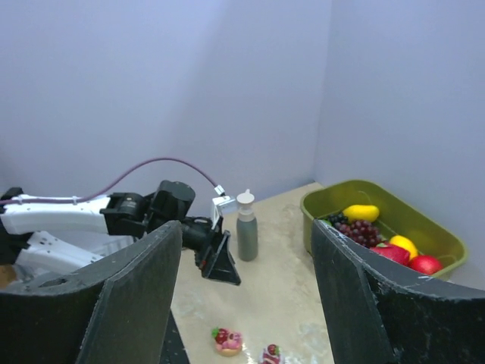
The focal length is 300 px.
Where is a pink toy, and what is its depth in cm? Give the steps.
Position in the image: (228, 339)
Edges: (215, 342), (242, 342)
Size in the image = 242 - 215 = 27 px
Actual size ≈ 5.9 cm
Distance = focal length * actual size / size in the image = 300 * 5.9 / 27 = 65.6 cm
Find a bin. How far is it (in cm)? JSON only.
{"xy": [399, 219], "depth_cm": 86.0}
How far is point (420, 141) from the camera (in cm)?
78.5
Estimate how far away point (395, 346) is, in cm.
6.6
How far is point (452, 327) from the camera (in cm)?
4.9
